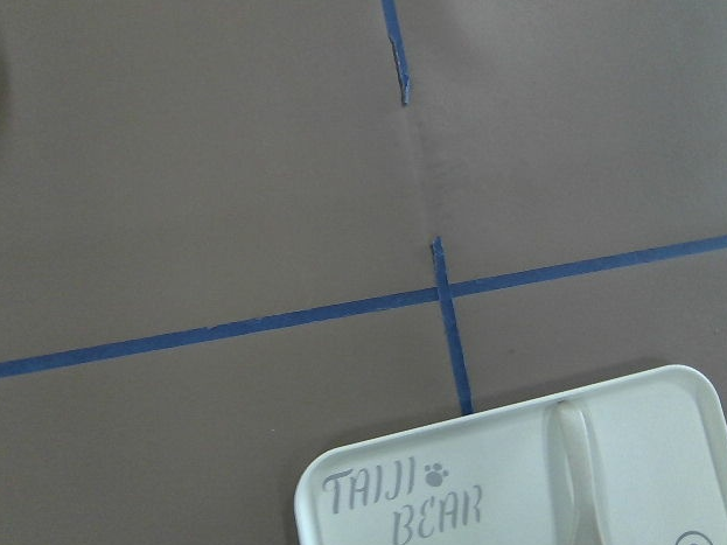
**If you stretched a string from the point at [482, 174] straight to the point at [417, 425], how long would it be (millimetres)?**
~191 mm

**The point at [510, 486] to the point at [271, 125], how far (millimetres)?**
~307 mm

**Could you tell me how far apart the point at [633, 437] and the point at [265, 503] really are (millimetres)?**
~262 mm

